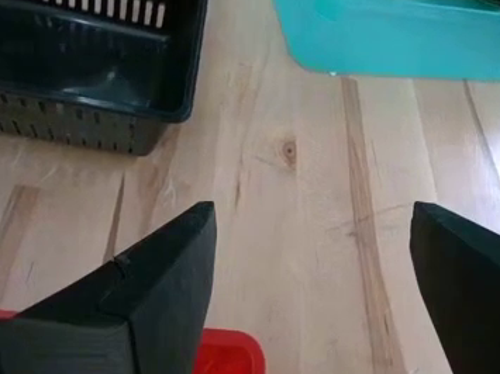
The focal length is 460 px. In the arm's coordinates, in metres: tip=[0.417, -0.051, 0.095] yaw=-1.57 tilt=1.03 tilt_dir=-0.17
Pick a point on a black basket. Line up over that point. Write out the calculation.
Black basket: at (17, 14)
Where the gripper would land: (235, 340)
Gap right in the image ~ -0.132 m
Gap up in the image ~ 0.157 m
Image right, in the arm's axes = (cos(yaw), sin(yaw)) = (cos(-1.57), sin(-1.57)) = (0.001, -1.000)
Image up, in the arm's axes = (-sin(yaw), cos(yaw)) = (1.000, 0.001)
Move = gap right * image right + gap up * image up = -0.132 * (0.001, -1.000) + 0.157 * (1.000, 0.001) = (0.157, 0.132) m
New position = tip + move = (0.417, -0.051) + (0.157, 0.132) = (0.574, 0.081) m
Length of the move = sqrt(0.157**2 + 0.132**2) = 0.205 m
Already lined up (within 0.02 m)? 0.205 >= 0.02, so no
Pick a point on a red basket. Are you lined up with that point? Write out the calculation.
Red basket: at (230, 367)
Where the gripper would land: (235, 340)
Gap right in the image ~ -0.009 m
Gap up in the image ~ -0.020 m
Image right, in the arm's axes = (cos(yaw), sin(yaw)) = (cos(-1.57), sin(-1.57)) = (0.001, -1.000)
Image up, in the arm's axes = (-sin(yaw), cos(yaw)) = (1.000, 0.001)
Move = gap right * image right + gap up * image up = -0.009 * (0.001, -1.000) + (-0.020) * (1.000, 0.001) = (-0.020, 0.009) m
New position = tip + move = (0.417, -0.051) + (-0.020, 0.009) = (0.397, -0.042) m
Length of the move = sqrt((-0.020)**2 + 0.009**2) = 0.022 m
Lined up (within 0.02 m)? 0.022 >= 0.02, so no
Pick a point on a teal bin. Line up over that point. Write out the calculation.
Teal bin: at (373, 23)
Where the gripper would land: (235, 340)
Gap right in the image ~ 0.062 m
Gap up in the image ~ 0.167 m
Image right, in the arm's axes = (cos(yaw), sin(yaw)) = (cos(-1.57), sin(-1.57)) = (0.001, -1.000)
Image up, in the arm's axes = (-sin(yaw), cos(yaw)) = (1.000, 0.001)
Move = gap right * image right + gap up * image up = 0.062 * (0.001, -1.000) + 0.167 * (1.000, 0.001) = (0.167, -0.062) m
New position = tip + move = (0.417, -0.051) + (0.167, -0.062) = (0.584, -0.113) m
Length of the move = sqrt(0.167**2 + (-0.062)**2) = 0.178 m
Already lined up (within 0.02 m)? 0.178 >= 0.02, so no
